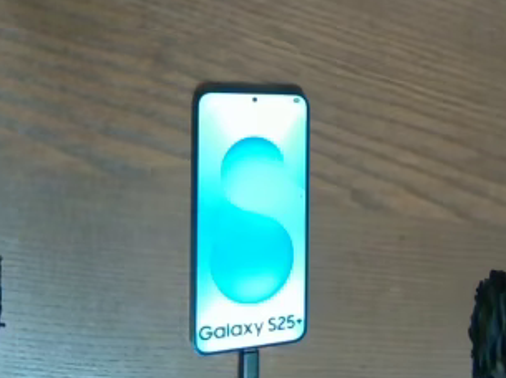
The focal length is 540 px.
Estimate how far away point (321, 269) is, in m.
0.357
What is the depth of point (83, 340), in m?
0.301
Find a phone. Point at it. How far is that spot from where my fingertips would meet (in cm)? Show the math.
Where the fingertips would meet: pixel (229, 305), depth ≈ 9.5 cm
Phone: pixel (251, 116), depth ≈ 33.2 cm
Forward = object depth - fingertip depth = 33.2 - 9.5 = 23.7 cm
Right of the fingertips ≈ 1.1 cm
Down from the fingertips ≈ -3.3 cm
Straight-line distance = √(forward² + right² + down²) = √(23.7² + 1.1² + (-3.3)²) = 24.0 cm
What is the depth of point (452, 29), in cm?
40.3
